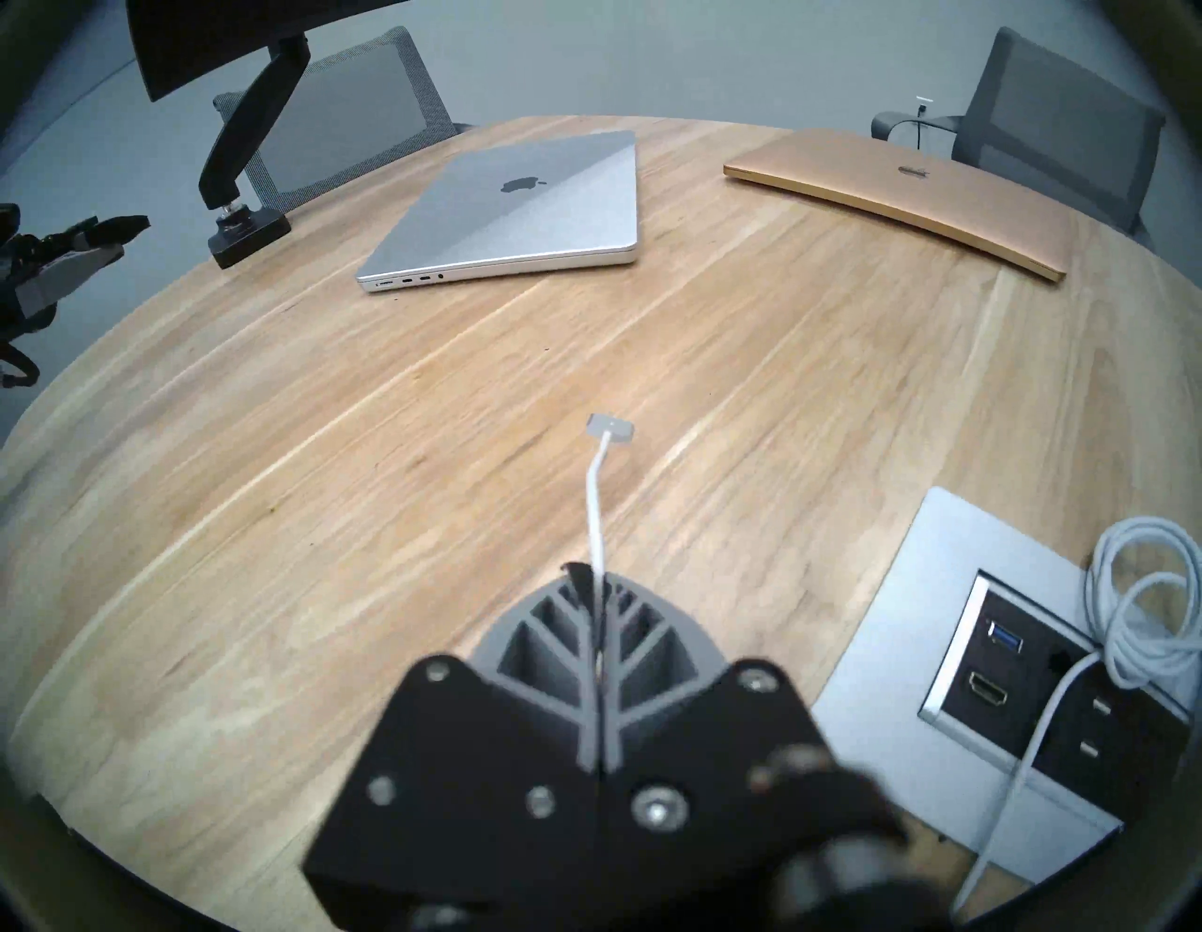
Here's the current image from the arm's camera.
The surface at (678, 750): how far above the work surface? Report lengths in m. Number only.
0.092
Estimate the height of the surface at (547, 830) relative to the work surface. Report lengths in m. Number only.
0.101
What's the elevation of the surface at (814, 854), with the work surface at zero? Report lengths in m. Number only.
0.101
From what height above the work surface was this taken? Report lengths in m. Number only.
0.165
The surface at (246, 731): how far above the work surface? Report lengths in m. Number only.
0.000
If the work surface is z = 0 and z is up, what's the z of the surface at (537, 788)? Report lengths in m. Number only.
0.097
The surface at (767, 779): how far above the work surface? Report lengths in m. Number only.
0.094
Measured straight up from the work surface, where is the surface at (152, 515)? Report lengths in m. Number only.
0.000
